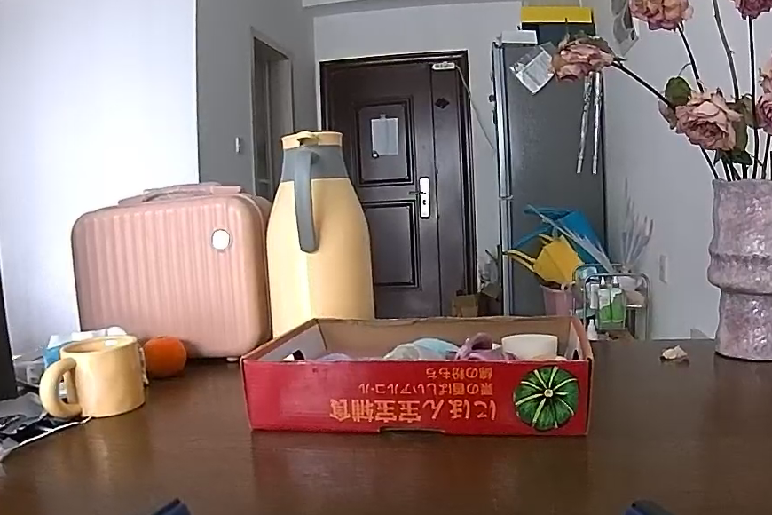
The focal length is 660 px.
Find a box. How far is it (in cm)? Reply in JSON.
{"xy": [286, 396], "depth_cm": 61.7}
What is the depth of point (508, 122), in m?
3.280
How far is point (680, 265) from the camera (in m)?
1.945
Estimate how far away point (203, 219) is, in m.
0.873
